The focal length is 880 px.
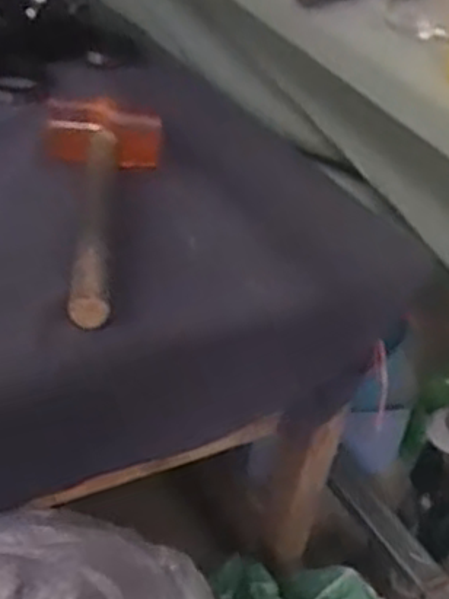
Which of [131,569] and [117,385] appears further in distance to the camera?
[117,385]

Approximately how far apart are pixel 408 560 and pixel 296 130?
0.491 meters

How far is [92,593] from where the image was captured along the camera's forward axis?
52.1 cm

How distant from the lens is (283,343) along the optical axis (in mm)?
701

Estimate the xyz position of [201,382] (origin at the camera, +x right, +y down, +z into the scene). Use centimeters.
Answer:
(-1.7, 6.4, 67.6)

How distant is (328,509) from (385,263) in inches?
20.59

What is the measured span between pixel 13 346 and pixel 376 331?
0.311 meters

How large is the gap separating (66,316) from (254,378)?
0.508ft

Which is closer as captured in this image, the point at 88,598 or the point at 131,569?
the point at 88,598

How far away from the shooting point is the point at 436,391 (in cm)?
122.0

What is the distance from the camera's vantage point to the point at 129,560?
583mm

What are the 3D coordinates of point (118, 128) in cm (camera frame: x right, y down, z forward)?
(-9.5, -15.1, 82.6)

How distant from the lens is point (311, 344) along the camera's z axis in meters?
0.713

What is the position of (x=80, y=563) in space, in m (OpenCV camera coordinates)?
(-0.091, 0.166, 0.539)

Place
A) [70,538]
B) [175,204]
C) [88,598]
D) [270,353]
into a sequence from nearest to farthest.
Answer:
[88,598], [70,538], [270,353], [175,204]

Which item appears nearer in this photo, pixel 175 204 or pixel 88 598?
pixel 88 598

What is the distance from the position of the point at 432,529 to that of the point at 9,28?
0.708m

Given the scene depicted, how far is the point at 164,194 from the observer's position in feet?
2.573

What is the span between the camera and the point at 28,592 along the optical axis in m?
0.494

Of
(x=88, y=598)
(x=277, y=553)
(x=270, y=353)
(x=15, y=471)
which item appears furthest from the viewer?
(x=277, y=553)

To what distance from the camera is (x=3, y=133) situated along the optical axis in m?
0.827

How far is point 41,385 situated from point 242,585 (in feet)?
1.133

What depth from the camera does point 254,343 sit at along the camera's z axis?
693 millimetres
